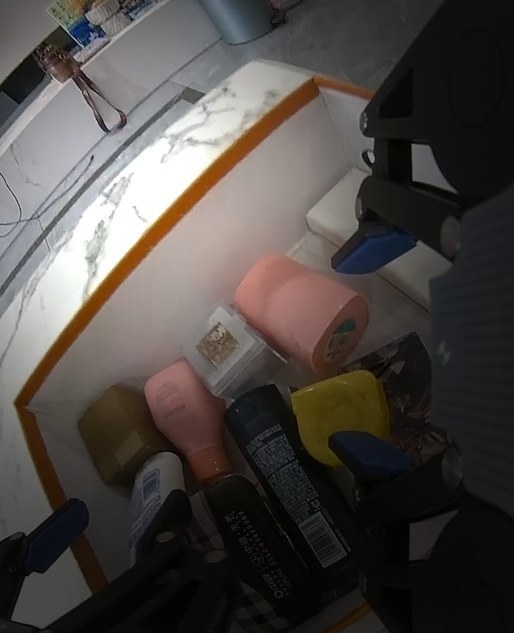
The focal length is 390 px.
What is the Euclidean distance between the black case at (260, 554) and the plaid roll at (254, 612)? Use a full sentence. The plaid roll at (254, 612) lies at a distance from the black case at (260, 554) of about 4.5 cm.
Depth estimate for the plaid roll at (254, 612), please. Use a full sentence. From where the picture was taken, the plaid roll at (254, 612) is about 19.2 cm away.
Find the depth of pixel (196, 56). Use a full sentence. The estimated depth of pixel (196, 56) from the camera is 142.8 cm.
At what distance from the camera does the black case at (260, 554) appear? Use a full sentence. As far as I can tell, the black case at (260, 554) is 19.6 cm from the camera.
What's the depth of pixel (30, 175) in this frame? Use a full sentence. The z-distance from the camera to pixel (30, 175) is 135.0 cm.
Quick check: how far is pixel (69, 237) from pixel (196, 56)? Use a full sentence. The actual distance between pixel (69, 237) and pixel (196, 56) is close to 139.6 cm.
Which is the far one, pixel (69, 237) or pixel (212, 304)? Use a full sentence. Seen from the camera, of pixel (69, 237) and pixel (212, 304) the further one is pixel (69, 237).
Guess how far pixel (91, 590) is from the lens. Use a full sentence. Looking through the camera, pixel (91, 590) is about 14.8 cm away.
